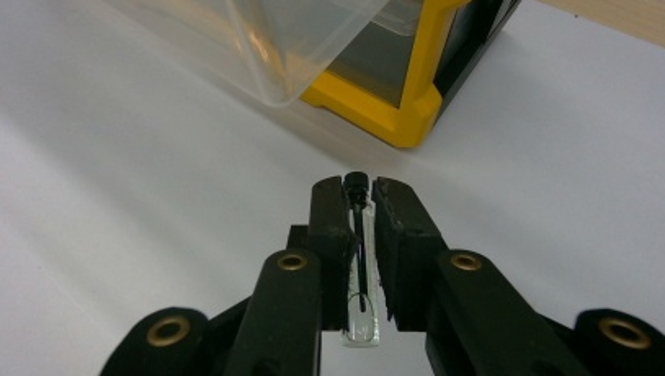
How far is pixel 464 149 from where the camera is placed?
0.23m

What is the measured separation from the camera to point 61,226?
0.22 m

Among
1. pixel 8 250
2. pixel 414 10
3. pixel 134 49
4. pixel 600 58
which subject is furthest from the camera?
pixel 134 49

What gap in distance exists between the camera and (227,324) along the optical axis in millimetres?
64

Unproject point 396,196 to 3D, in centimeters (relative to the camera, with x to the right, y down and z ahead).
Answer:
(1.6, 0.2, 9.1)

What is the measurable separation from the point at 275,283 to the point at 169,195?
7.46 inches

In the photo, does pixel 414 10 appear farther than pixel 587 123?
No

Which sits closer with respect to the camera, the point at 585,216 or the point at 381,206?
the point at 381,206

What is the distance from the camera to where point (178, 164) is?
0.24 m

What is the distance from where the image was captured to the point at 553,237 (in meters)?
0.21

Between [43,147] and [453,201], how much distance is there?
0.924ft

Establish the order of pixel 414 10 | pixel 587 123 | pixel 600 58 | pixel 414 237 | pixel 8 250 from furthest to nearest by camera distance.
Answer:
pixel 600 58 → pixel 587 123 → pixel 8 250 → pixel 414 10 → pixel 414 237

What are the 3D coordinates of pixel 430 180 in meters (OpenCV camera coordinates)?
(0.062, -0.005, 0.226)

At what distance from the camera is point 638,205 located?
0.707 ft

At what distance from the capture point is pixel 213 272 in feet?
0.67

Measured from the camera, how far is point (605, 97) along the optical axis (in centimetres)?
24.9

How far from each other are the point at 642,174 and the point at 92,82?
1.282 ft

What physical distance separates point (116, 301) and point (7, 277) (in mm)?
71

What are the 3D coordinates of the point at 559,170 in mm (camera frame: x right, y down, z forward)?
(145, -11, 226)

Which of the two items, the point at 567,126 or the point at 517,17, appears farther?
the point at 517,17

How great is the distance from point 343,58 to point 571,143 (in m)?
0.16

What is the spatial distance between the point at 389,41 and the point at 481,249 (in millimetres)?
127

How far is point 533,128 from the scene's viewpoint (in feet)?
0.79
